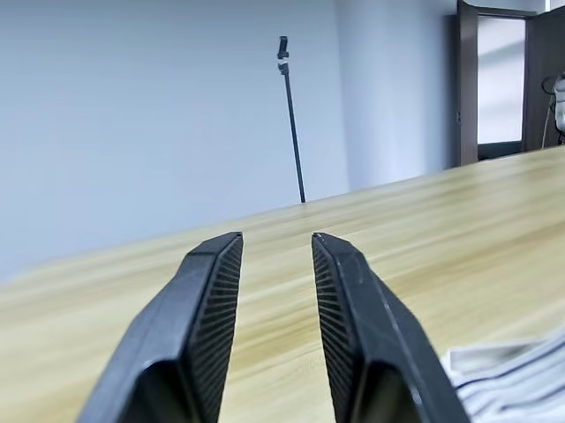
[request] camera distance: the point at (206, 303) less than the point at (493, 397)? True or false?
[reply] True.
[request] camera distance: the point at (421, 338) less than the point at (499, 377)? True or false?
[reply] True.
[request] camera distance: the point at (368, 296) less than the point at (444, 239)? True or false?
[reply] True.
